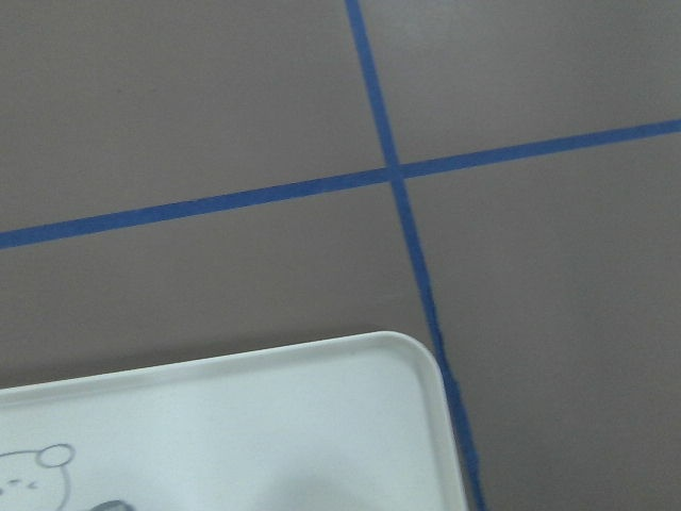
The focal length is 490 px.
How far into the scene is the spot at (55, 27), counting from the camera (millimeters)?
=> It's roughly 310 mm from the lens.
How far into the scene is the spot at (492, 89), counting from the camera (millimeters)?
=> It's roughly 353 mm from the lens.
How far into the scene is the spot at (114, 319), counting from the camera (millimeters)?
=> It's roughly 294 mm from the lens.
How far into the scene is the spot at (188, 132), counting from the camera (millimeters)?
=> It's roughly 315 mm from the lens.
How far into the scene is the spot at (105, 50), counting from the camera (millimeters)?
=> It's roughly 314 mm from the lens.
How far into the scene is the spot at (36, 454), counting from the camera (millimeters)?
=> It's roughly 276 mm from the lens.
